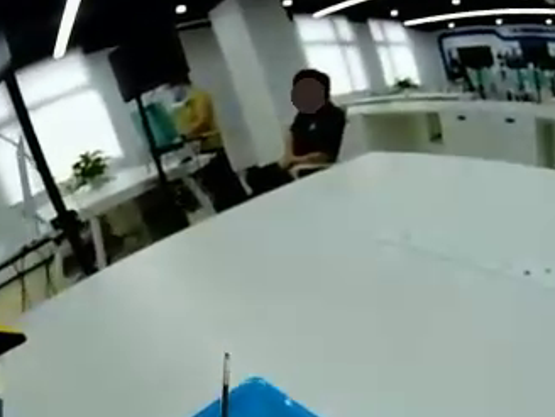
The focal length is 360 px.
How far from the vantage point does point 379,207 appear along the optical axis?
0.670 metres

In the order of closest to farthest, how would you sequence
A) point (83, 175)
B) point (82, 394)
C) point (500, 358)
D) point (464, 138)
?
point (500, 358) < point (82, 394) < point (464, 138) < point (83, 175)

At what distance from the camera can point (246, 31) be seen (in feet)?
11.926

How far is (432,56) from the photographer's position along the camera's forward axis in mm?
6710

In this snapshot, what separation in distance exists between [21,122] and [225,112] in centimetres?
396.2

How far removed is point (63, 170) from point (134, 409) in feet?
13.301

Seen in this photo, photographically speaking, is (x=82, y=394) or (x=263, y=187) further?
(x=263, y=187)

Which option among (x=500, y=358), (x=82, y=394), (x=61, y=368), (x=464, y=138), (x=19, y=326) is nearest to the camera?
(x=500, y=358)

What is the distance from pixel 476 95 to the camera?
4.786 m

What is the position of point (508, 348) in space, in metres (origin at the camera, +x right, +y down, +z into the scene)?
(0.220, 0.110, 0.264)

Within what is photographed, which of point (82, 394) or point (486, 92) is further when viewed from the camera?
point (486, 92)

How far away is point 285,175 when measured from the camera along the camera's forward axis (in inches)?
91.85

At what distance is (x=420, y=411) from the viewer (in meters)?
0.229

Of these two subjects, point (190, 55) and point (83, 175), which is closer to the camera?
point (83, 175)

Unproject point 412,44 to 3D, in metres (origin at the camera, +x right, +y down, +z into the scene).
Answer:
(2.819, -3.457, 6.475)

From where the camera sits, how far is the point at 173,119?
1.818 meters

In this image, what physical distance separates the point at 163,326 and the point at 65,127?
4.032 metres

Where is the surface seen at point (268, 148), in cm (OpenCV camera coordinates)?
(-9.5, -71.7, 423.1)

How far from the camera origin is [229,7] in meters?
3.639

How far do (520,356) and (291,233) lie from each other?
1.437 feet

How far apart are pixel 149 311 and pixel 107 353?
9.7cm

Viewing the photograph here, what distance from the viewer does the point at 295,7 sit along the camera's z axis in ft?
16.247

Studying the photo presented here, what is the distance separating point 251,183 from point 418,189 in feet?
6.144
